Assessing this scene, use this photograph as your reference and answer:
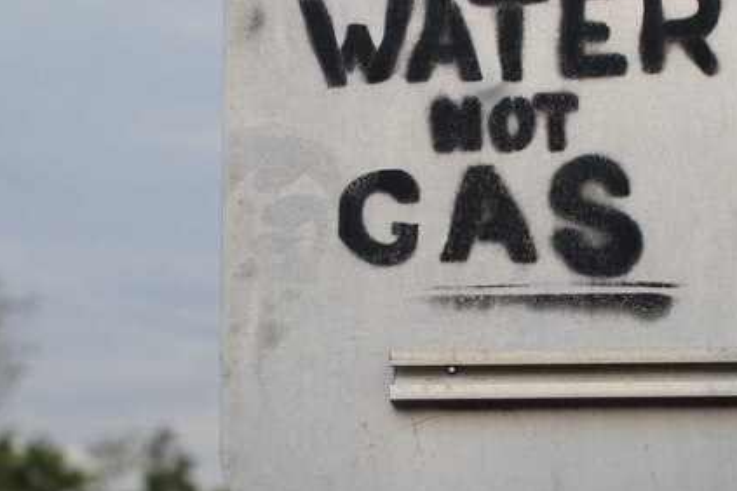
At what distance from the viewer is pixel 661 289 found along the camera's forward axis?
5.28ft

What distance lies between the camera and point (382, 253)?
164 cm

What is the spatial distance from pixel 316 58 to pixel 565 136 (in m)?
0.29

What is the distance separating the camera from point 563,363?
5.19 ft

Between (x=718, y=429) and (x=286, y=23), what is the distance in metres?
0.65

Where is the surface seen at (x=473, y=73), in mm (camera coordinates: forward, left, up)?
(1677, -116, 190)

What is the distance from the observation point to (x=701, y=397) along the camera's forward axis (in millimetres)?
1585

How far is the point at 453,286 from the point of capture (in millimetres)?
1625

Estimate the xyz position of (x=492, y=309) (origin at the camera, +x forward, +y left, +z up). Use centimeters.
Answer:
(161, -13, -7)

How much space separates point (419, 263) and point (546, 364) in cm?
18

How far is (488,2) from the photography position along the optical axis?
1689 mm

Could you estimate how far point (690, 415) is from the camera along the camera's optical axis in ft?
5.24

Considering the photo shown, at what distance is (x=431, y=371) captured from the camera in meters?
1.61

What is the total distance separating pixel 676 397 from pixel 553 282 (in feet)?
0.59

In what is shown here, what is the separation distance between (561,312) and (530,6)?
35 centimetres

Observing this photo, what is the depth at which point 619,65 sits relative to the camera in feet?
5.48

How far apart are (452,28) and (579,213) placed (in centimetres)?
25

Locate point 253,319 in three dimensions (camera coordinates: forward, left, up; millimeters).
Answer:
(1624, 123, -80)
